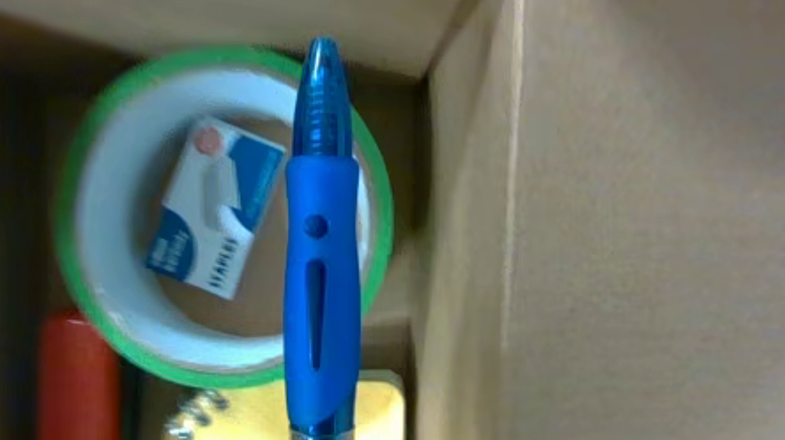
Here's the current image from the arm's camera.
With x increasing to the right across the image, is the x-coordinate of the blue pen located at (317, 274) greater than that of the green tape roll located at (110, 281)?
yes
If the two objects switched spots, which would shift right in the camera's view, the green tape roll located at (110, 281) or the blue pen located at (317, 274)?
the green tape roll
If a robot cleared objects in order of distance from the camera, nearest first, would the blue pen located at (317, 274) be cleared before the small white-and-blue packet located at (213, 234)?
yes
